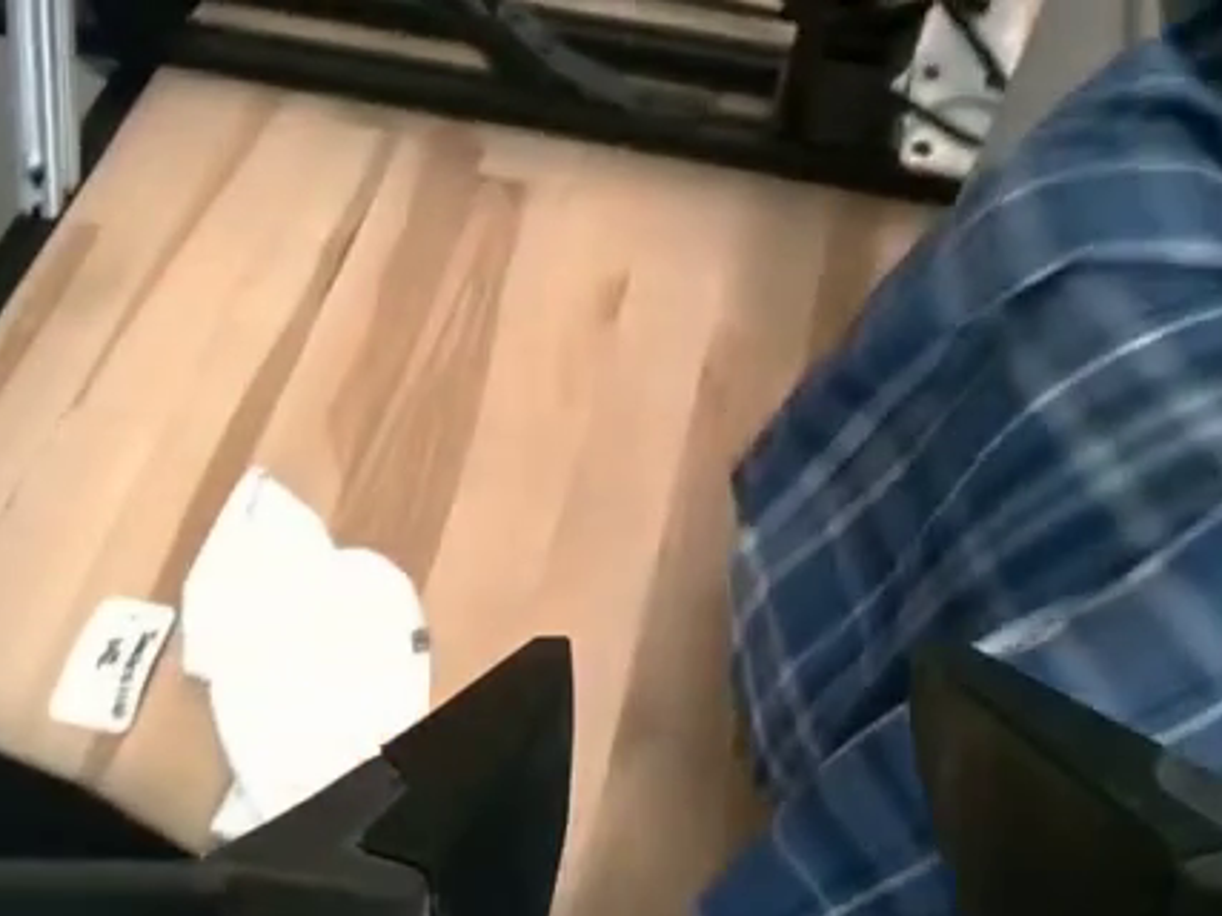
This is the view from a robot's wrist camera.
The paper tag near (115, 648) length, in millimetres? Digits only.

49

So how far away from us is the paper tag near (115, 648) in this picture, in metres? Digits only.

0.348

